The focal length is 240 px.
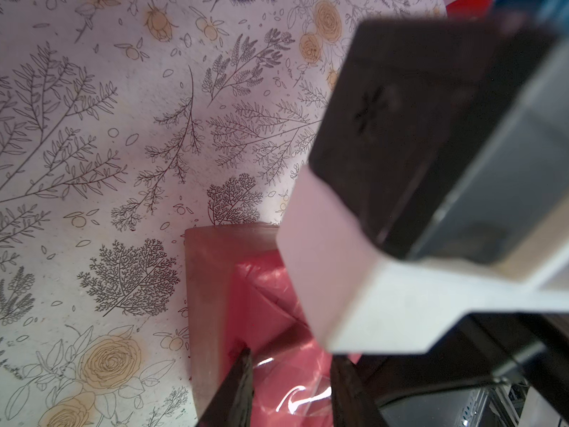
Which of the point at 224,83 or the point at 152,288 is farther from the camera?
the point at 224,83

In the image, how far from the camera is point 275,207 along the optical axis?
246mm

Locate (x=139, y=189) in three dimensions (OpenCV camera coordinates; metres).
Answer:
(-0.110, -0.017, 0.187)

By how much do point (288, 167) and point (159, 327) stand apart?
0.585 feet

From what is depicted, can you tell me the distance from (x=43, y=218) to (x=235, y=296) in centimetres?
15.4

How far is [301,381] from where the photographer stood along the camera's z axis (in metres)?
0.10

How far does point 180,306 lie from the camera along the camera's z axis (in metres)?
0.20

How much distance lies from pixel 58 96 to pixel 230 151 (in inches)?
4.51

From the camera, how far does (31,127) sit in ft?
0.52

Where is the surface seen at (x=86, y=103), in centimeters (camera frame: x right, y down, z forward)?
(-13.4, -7.0, 17.0)

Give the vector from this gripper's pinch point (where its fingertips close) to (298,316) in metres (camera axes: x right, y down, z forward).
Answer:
(0.004, -0.014, 0.008)

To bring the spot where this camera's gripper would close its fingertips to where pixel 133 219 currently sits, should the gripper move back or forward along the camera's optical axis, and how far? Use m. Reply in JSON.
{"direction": "forward", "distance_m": 0.093}

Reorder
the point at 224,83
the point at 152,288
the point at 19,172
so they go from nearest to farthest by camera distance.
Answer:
the point at 19,172, the point at 152,288, the point at 224,83

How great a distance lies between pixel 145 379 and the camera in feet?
0.63

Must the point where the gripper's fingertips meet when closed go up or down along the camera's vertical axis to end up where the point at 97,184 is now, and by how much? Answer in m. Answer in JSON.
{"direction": "up", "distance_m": 0.074}

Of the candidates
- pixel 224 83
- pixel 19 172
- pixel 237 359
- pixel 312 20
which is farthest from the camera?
pixel 312 20

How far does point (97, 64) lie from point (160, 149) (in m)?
0.06

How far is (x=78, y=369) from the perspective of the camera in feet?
0.56

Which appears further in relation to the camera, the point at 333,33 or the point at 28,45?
the point at 333,33

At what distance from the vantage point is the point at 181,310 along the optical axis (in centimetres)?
20.4

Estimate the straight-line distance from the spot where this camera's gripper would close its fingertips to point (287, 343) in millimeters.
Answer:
7

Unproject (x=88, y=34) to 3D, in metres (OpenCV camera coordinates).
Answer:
(-0.131, -0.112, 0.170)

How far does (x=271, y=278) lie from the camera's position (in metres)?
0.10

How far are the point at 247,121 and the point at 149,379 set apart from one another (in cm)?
22.2

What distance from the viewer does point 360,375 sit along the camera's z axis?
0.11 meters

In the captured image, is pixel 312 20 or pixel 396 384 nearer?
pixel 396 384

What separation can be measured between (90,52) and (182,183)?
96mm
